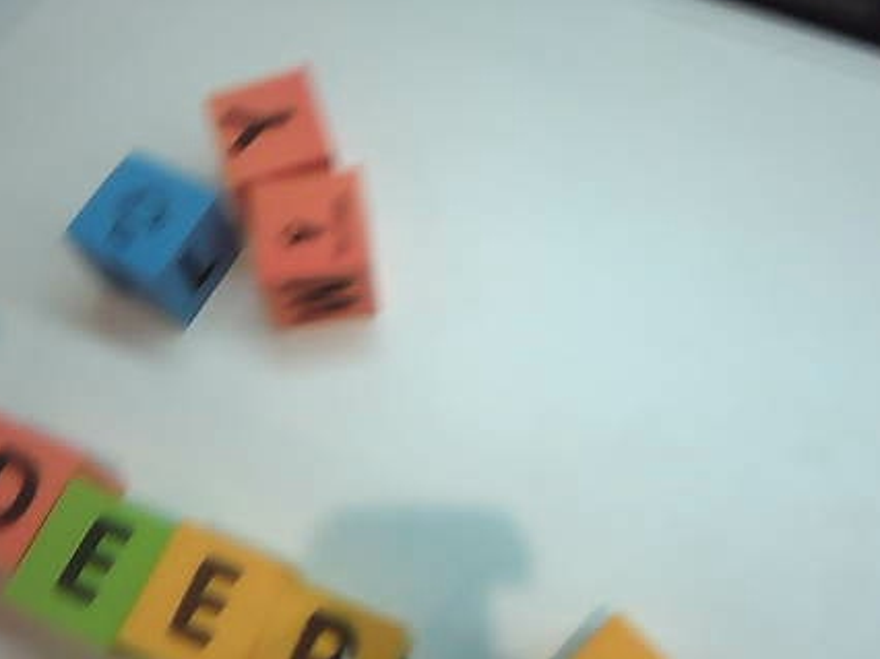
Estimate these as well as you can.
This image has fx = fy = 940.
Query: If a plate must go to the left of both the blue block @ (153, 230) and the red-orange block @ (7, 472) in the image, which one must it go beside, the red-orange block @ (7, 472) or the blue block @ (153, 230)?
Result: the red-orange block
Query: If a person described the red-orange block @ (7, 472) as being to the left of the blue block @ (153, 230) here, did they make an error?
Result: no
